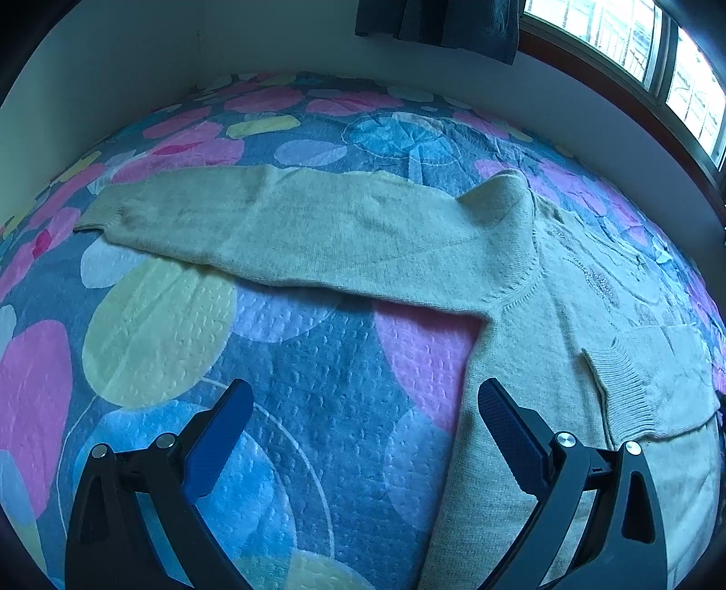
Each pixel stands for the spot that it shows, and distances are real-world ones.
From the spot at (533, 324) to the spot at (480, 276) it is 1.9 inches.
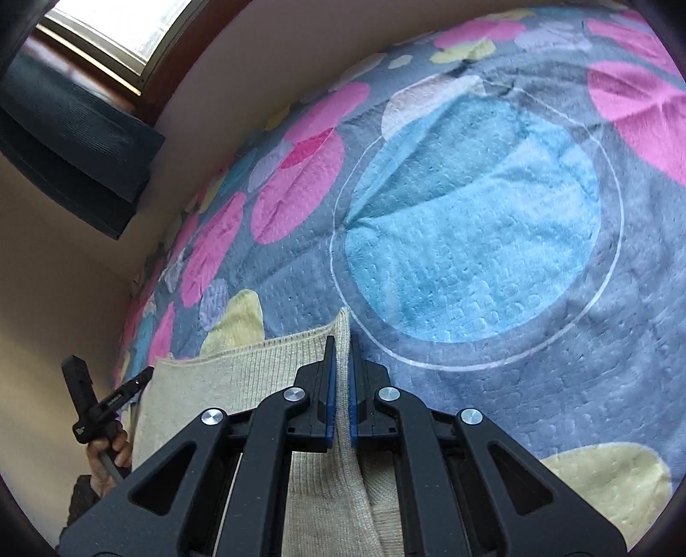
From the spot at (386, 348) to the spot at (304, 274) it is 3.0 inches.
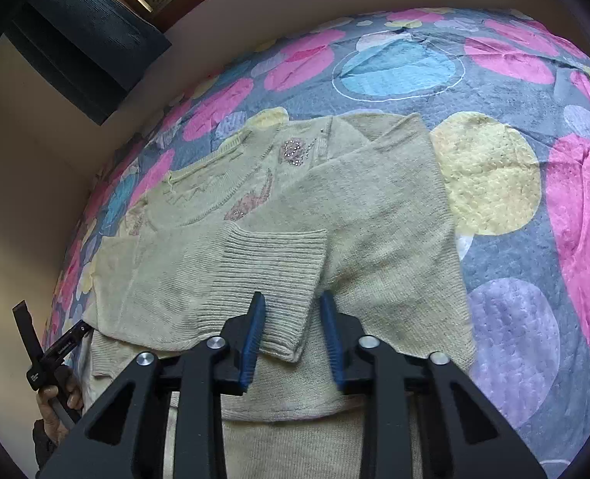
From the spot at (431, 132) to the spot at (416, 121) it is 0.6 inches.
